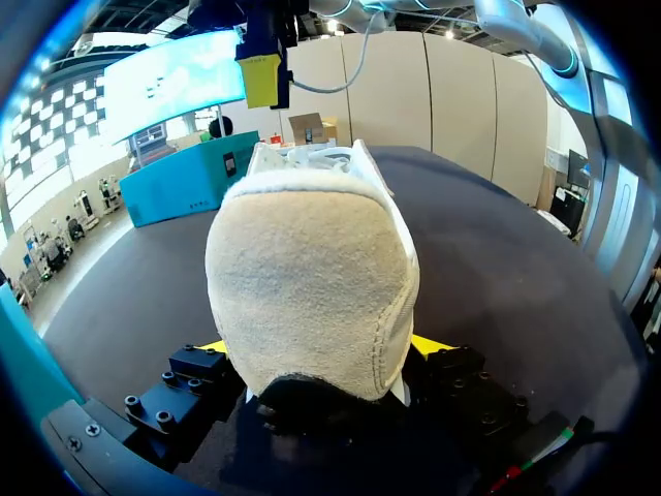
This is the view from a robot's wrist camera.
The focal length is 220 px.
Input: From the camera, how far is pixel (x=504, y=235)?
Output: Looks like 22.7cm.
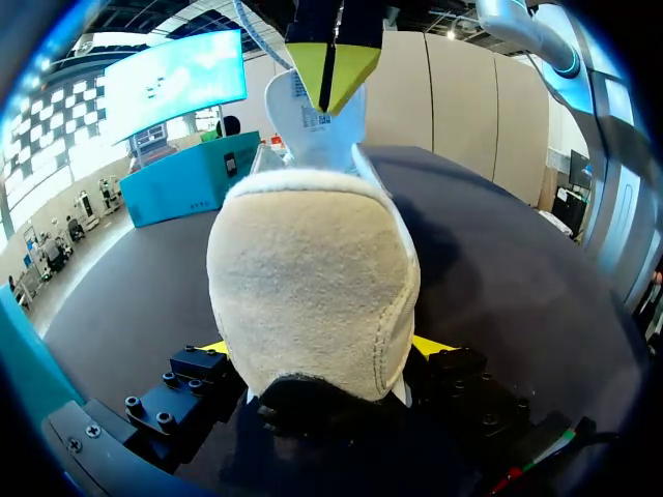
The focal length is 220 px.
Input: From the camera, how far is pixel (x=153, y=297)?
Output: Looks like 19.0cm.
